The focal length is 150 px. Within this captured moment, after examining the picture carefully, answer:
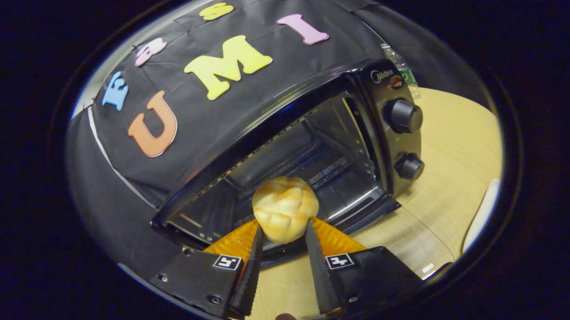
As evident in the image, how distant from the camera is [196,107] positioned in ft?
1.702

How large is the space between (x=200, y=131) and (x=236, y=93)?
0.244m

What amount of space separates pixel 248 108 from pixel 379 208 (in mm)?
590

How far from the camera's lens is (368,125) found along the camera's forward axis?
0.117m

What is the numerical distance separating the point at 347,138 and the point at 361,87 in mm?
105

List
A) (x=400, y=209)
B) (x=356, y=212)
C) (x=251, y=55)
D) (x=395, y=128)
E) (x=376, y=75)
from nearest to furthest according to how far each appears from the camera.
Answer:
1. (x=376, y=75)
2. (x=395, y=128)
3. (x=400, y=209)
4. (x=356, y=212)
5. (x=251, y=55)

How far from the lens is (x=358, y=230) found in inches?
6.37

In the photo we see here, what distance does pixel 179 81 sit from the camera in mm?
454

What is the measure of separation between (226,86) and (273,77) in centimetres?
20.6

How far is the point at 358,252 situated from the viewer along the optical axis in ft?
0.203

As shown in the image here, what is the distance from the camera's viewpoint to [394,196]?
167 mm

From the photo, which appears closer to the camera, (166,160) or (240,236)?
(240,236)

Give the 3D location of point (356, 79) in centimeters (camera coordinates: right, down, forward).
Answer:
(5.4, -6.9, 8.5)

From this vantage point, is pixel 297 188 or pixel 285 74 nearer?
pixel 297 188

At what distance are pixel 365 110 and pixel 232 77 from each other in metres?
0.623

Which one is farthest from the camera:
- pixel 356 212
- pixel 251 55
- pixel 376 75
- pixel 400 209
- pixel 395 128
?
pixel 251 55

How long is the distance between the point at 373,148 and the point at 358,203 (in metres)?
0.104

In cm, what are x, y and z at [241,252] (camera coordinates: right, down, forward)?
(-2.9, 7.0, 7.6)

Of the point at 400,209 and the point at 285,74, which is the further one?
the point at 285,74

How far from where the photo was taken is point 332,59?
1.685 feet

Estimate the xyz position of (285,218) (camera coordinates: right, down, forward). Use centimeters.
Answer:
(0.1, 6.0, 12.3)

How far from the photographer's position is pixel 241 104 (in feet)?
1.831

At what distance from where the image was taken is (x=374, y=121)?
109mm
